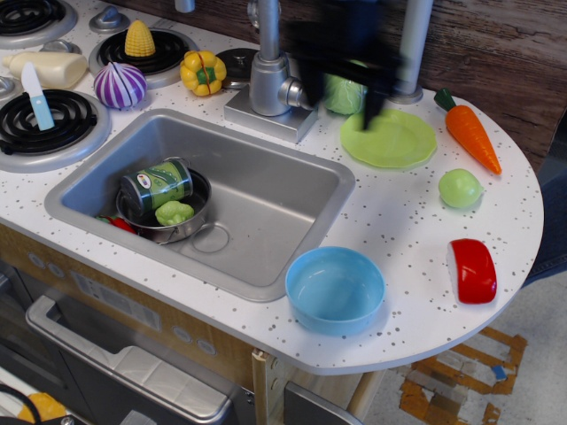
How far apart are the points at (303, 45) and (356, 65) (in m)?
0.045
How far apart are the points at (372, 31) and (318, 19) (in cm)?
4.6
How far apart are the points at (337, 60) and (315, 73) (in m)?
0.032
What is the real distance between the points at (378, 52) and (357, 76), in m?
0.026
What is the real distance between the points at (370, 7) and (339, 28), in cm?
3.0
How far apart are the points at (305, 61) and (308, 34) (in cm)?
2.2
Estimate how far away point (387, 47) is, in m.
0.392
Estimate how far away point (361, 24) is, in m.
0.384
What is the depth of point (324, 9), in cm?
37.5
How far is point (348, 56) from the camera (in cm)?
39.1
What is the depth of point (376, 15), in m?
0.399
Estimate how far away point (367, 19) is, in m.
0.389
